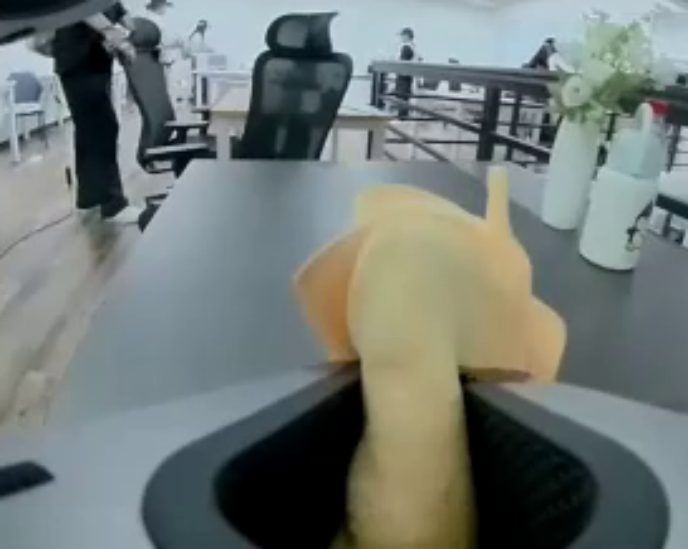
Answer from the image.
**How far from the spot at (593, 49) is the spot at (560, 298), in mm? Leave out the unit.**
333

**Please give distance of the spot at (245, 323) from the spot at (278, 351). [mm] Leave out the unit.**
50

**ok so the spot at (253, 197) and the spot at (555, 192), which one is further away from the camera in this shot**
spot at (253, 197)

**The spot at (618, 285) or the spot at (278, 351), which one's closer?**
spot at (278, 351)

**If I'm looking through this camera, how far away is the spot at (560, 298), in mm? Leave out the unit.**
390

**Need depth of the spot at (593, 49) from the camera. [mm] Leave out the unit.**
368

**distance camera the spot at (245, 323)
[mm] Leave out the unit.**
359

